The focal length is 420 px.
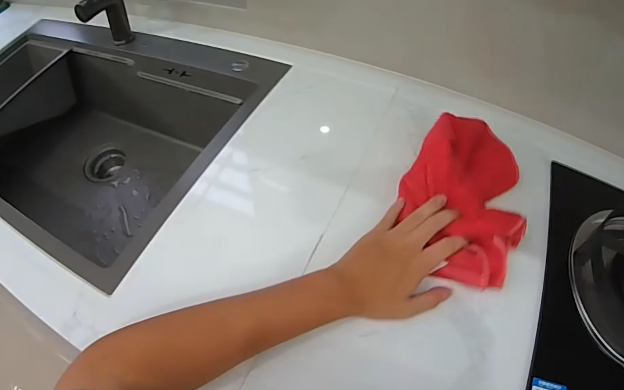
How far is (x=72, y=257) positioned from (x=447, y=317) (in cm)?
43.5

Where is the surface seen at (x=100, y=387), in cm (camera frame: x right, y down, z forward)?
(-16.2, 15.0, 26.6)

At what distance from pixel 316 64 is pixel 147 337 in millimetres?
521

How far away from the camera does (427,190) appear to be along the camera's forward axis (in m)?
0.464

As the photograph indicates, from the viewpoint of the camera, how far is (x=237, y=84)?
0.678 m

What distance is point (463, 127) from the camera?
0.509 m

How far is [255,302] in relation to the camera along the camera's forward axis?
1.183ft

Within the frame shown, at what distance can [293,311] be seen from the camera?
0.365 meters

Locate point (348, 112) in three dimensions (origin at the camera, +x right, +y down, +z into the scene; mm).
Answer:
(53, -121, 602)

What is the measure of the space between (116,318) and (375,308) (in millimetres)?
274

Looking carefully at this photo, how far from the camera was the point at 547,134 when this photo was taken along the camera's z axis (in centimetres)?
60.5

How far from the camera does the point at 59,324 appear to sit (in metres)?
0.386

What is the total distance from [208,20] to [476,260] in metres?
0.668

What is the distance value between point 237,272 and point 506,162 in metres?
0.371

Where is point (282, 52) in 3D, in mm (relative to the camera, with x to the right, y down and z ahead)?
(-51, -253, 707)

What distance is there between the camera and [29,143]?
34.25 inches

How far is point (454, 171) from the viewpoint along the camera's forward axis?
471 millimetres

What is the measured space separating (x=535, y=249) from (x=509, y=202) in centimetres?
7.1
